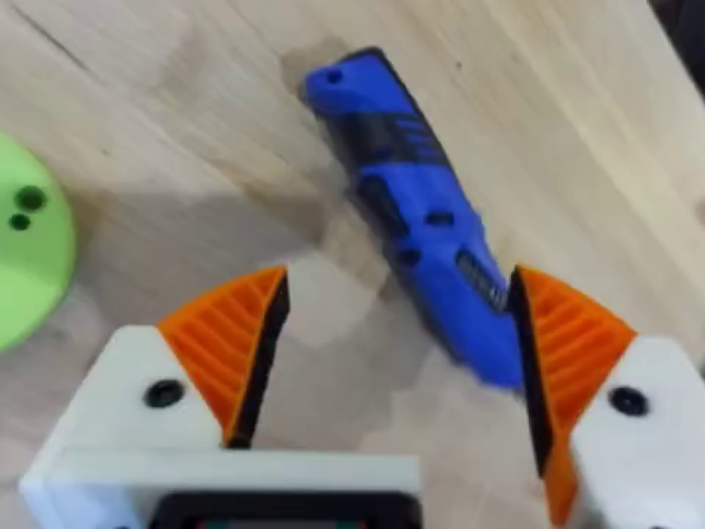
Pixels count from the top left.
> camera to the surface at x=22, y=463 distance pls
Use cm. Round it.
22 centimeters
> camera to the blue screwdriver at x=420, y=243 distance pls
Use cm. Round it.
26 centimeters
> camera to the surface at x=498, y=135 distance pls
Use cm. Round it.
33 centimeters
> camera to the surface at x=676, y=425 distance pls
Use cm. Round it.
11 centimeters
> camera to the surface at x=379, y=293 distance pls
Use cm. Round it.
29 centimeters
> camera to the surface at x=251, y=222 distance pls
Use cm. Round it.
26 centimeters
